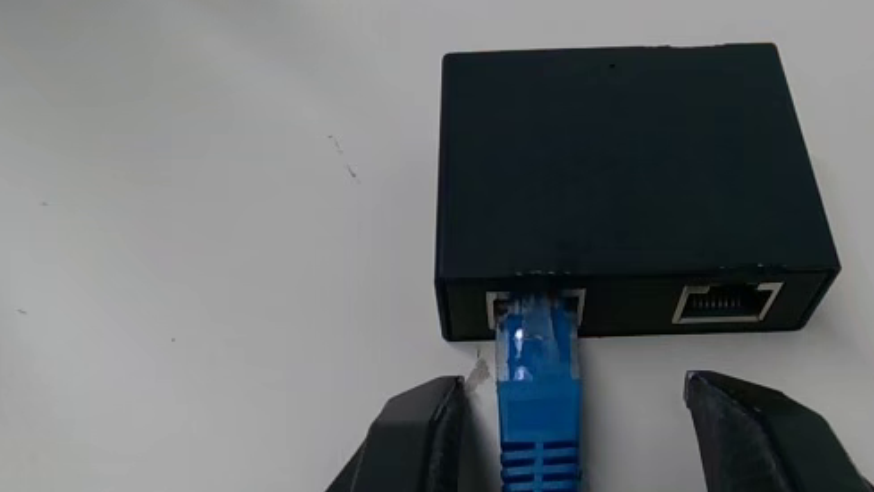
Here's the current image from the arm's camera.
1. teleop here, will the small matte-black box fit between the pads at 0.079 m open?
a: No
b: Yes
b: Yes
